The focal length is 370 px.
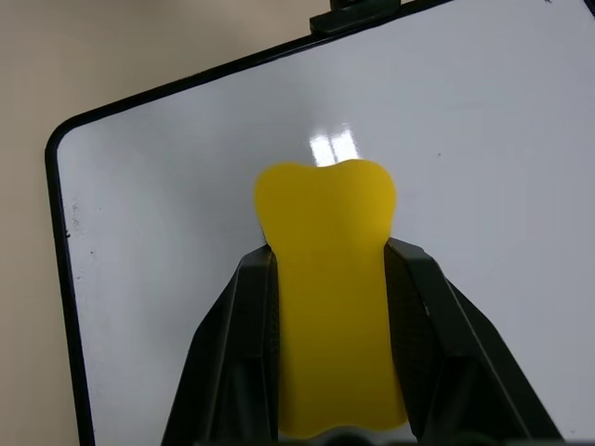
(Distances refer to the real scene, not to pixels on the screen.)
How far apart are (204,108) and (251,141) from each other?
0.067 ft

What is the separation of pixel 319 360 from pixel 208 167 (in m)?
0.068

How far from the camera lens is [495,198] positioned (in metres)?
0.107

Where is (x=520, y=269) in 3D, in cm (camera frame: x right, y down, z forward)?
(6.4, 1.3, 10.2)

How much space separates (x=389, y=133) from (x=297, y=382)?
0.078m

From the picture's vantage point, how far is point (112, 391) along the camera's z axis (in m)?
0.101

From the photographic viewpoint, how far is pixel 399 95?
4.59 inches

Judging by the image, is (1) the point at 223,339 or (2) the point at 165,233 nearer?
(1) the point at 223,339

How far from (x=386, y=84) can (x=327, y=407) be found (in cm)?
9.6

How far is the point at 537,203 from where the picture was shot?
0.345 feet

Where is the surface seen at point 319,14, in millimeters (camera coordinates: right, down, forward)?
(9, -72, 126)

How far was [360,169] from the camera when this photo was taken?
3.75 inches

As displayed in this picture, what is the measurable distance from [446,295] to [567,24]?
107 millimetres

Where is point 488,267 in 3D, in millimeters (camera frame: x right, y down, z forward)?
(55, 13, 103)

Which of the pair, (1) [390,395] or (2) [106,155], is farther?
(2) [106,155]

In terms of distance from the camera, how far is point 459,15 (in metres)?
0.119

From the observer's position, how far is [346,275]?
0.295 ft

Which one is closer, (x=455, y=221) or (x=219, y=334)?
(x=219, y=334)

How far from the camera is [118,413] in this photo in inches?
3.91

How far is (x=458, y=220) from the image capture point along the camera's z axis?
0.350 feet
